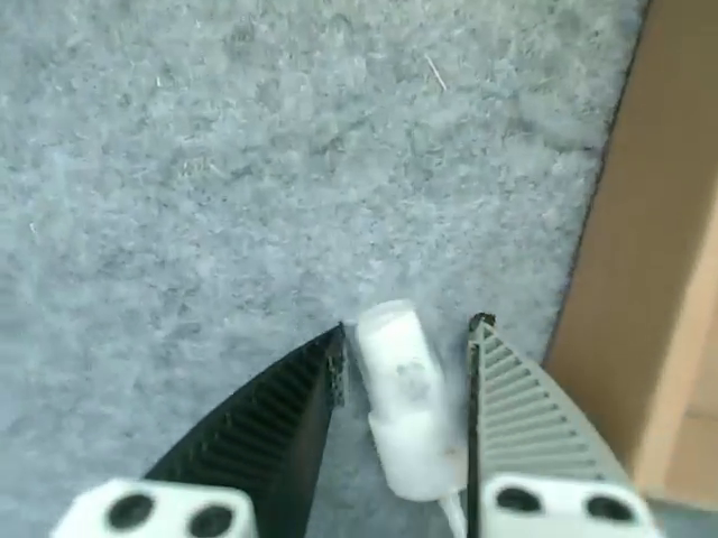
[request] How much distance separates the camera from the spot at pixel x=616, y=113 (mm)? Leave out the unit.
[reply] 110
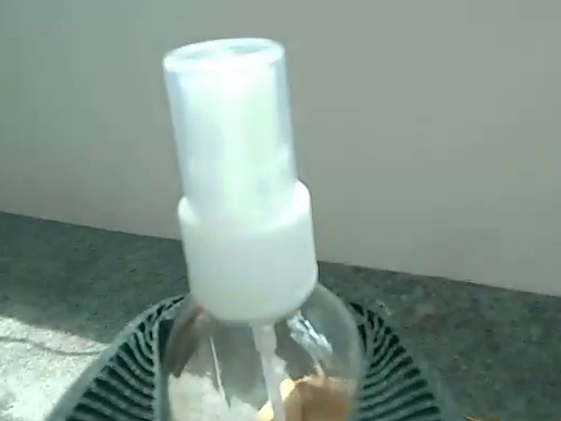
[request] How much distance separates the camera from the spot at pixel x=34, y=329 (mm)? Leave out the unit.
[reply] 284
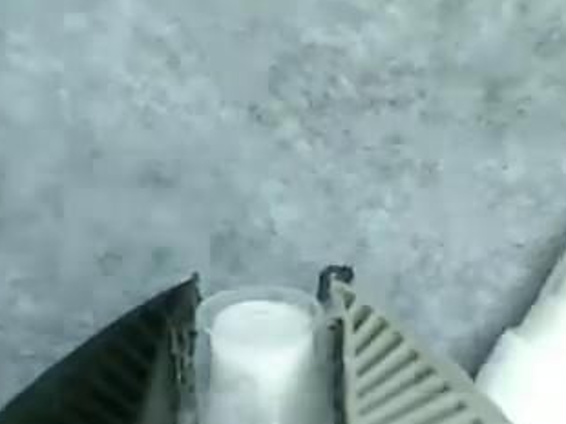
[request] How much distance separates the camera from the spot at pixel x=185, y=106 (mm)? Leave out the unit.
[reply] 129
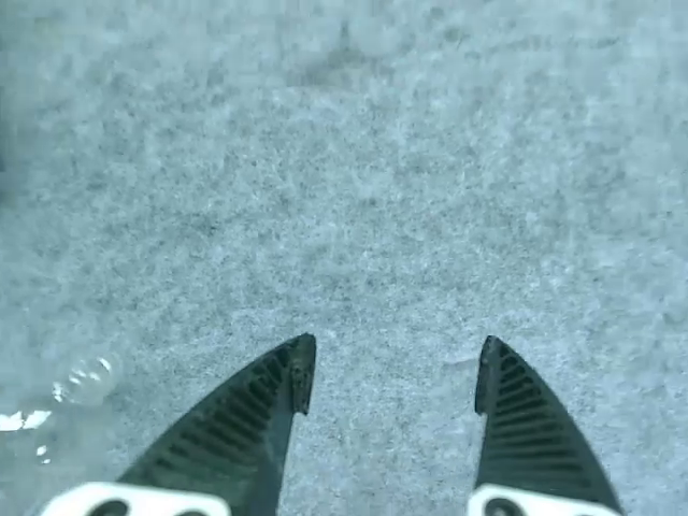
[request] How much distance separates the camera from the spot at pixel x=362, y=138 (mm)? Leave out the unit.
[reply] 178
